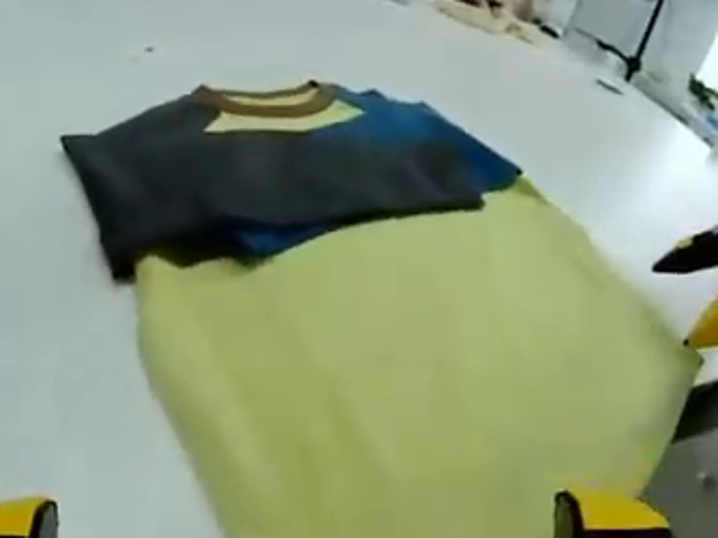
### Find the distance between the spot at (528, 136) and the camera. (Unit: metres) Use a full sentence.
Relative to the camera, the spot at (528, 136) sits at a depth of 0.52 metres.

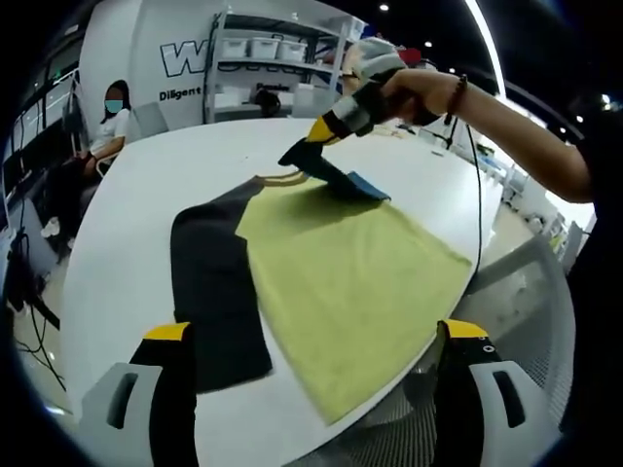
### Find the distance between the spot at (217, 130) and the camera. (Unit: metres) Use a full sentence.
Relative to the camera, the spot at (217, 130) sits at a depth of 0.75 metres.

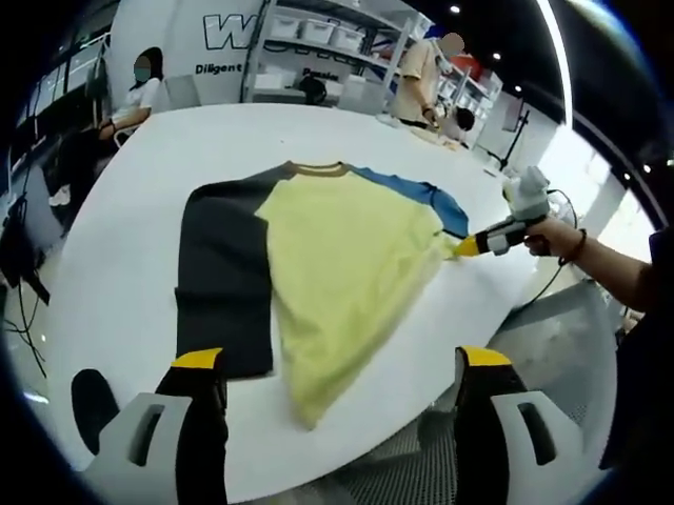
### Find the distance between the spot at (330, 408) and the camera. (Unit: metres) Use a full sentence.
Relative to the camera, the spot at (330, 408) sits at a depth of 0.15 metres.

